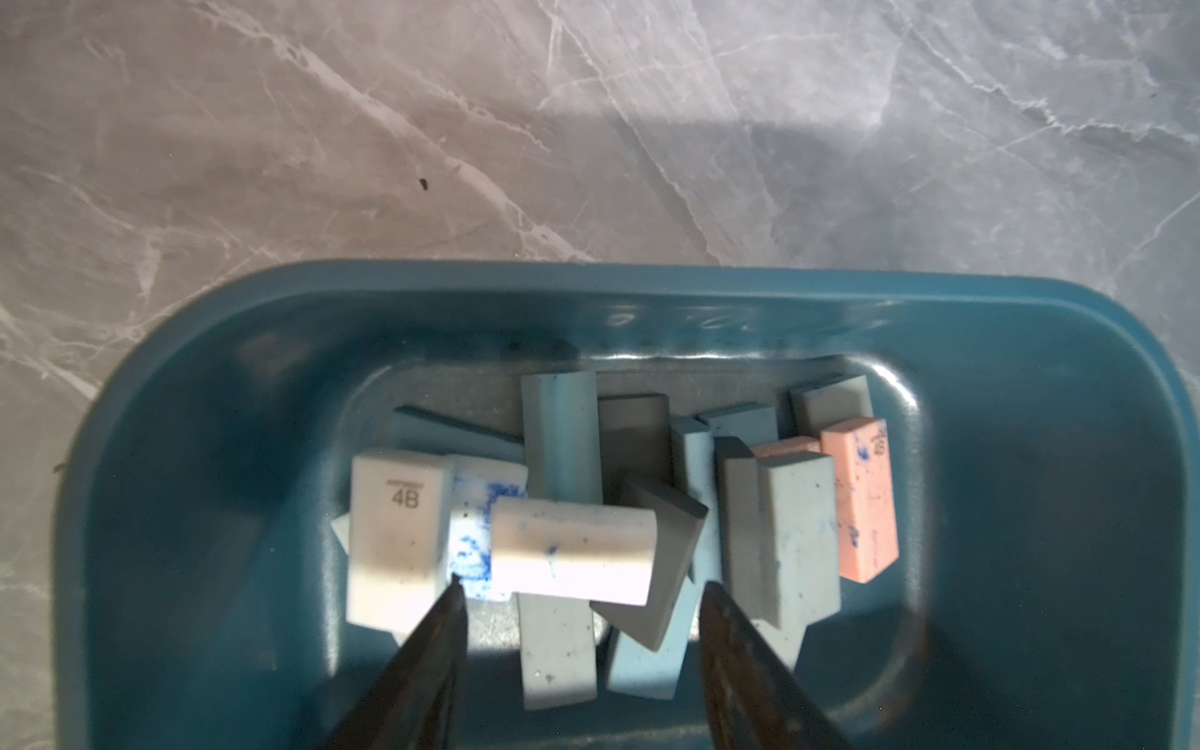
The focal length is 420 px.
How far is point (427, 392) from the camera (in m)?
0.136
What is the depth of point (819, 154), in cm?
15.5
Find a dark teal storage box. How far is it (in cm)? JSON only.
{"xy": [1022, 634], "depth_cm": 13.3}
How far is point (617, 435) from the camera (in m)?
0.139
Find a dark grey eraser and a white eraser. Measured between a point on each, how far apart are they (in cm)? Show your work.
Dark grey eraser: pixel (681, 514), depth ≈ 11.9 cm
White eraser: pixel (572, 550), depth ≈ 11.2 cm
Offset across the image ≈ 3.1 cm
Depth offset = 11.9 - 11.2 = 0.7 cm
Distance = sqrt(offset across the image^2 + depth offset^2) = sqrt(3.1^2 + 0.7^2) = 3.2 cm
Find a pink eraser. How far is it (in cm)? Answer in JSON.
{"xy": [856, 439], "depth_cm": 12.9}
